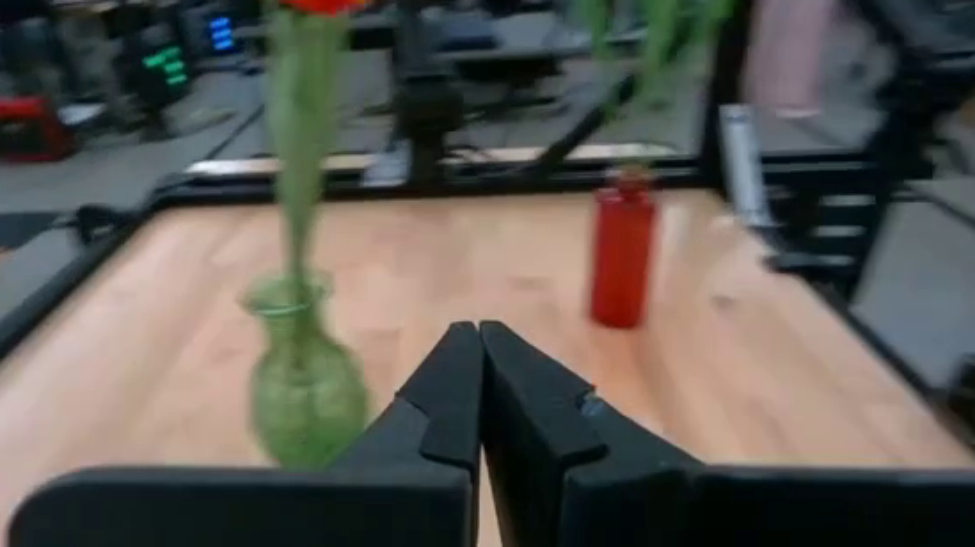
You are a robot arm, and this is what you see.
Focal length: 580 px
How much does the red vase at pixel <624, 210> measure along its longest side? Tell me briefly. 12.9 cm end to end.
Exceeds 8 cm in width: the red vase at pixel <624, 210>? No.
What's the distance from my viewpoint to the red vase at pixel <624, 210>? Tell me briefly. Approximately 46.1 cm.
Work out how far the green vase at pixel <308, 388> is from the camera's viewpoint. Tell me briefly. Close to 33.9 cm.
